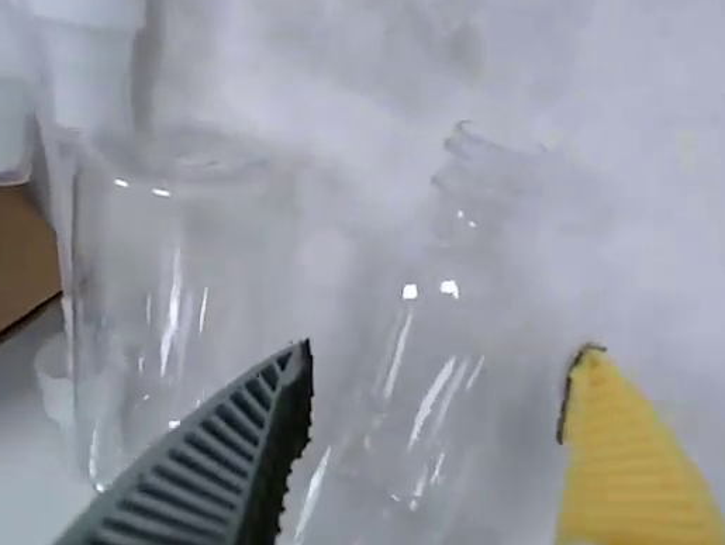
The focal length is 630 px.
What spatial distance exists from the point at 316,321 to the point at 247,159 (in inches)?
1.83

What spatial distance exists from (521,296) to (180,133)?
94 mm

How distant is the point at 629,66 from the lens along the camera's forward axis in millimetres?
127

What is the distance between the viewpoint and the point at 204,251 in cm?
17.3

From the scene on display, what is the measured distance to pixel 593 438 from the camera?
0.329 feet

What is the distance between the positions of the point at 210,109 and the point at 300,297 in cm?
5.3

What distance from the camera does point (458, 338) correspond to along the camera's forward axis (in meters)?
0.162

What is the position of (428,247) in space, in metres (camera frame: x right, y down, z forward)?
(0.016, -0.006, 0.154)

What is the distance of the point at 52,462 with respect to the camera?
0.229 m

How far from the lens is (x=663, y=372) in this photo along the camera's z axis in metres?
0.151

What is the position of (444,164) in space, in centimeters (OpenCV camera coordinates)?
(1.9, -2.5, 14.5)

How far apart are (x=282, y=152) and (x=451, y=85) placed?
0.044m

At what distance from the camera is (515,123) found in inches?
5.41

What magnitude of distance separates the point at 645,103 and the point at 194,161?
0.106m

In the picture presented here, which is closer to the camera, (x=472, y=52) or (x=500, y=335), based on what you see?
(x=472, y=52)

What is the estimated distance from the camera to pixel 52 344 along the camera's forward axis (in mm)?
203

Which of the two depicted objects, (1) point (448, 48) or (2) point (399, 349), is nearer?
(1) point (448, 48)

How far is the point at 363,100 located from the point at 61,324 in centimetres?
12.2

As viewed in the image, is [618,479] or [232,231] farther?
[232,231]

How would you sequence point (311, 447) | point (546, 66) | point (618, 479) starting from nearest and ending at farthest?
point (618, 479)
point (546, 66)
point (311, 447)

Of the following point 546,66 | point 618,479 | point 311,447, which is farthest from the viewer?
point 311,447

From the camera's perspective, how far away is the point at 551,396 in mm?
162

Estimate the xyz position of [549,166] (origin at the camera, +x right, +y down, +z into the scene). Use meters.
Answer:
(0.041, -0.023, 0.139)
